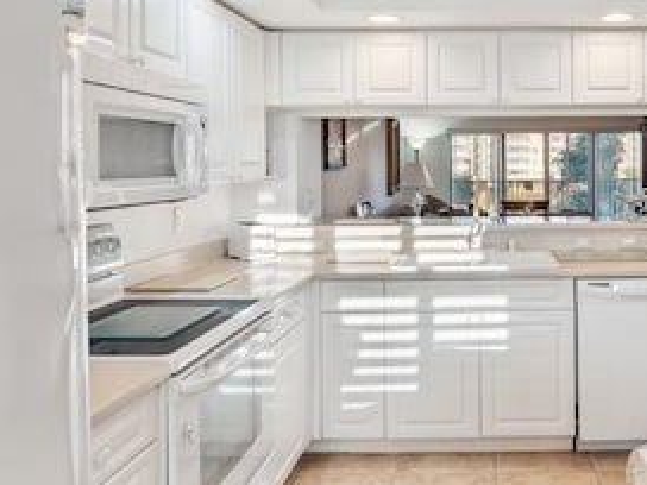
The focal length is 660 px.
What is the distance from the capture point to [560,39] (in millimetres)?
3133

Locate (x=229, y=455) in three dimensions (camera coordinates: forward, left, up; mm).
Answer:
(2305, 256, -653)

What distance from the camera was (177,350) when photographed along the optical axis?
6.48ft

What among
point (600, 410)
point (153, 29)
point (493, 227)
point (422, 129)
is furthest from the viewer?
point (422, 129)

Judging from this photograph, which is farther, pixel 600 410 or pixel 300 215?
pixel 300 215

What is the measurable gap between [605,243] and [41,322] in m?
3.10

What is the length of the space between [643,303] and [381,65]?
5.84ft

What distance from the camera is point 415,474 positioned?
3153mm

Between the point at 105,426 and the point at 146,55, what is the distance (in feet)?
4.26

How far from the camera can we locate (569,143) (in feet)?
17.3

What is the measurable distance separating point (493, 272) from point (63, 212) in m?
2.28

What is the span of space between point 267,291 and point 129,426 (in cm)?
103

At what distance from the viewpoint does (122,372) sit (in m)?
1.84

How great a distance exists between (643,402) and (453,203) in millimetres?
2602

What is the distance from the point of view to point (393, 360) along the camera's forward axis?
3.23 m

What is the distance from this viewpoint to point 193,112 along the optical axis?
2062mm

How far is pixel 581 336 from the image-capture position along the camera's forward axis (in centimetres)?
300

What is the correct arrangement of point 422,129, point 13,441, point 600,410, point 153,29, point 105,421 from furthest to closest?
1. point 422,129
2. point 600,410
3. point 153,29
4. point 105,421
5. point 13,441

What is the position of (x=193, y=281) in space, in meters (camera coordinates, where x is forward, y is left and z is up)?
(3.01, 0.50, -0.15)

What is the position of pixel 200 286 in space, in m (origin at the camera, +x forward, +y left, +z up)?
(2.88, 0.45, -0.16)

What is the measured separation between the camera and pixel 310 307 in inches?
128

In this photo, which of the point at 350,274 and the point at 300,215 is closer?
the point at 350,274

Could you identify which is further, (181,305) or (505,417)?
(505,417)
